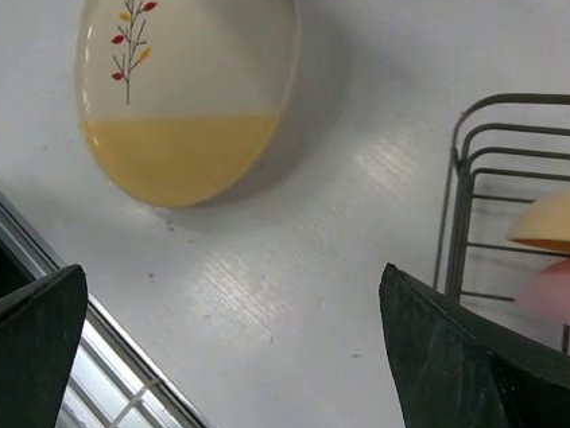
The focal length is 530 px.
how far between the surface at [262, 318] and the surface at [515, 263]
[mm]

Roughly 172 millimetres in a straight line.

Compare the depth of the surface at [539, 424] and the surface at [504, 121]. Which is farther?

The surface at [504, 121] is more distant.

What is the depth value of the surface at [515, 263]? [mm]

Approximately 345 millimetres.

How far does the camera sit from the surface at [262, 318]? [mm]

Around 379 millimetres.

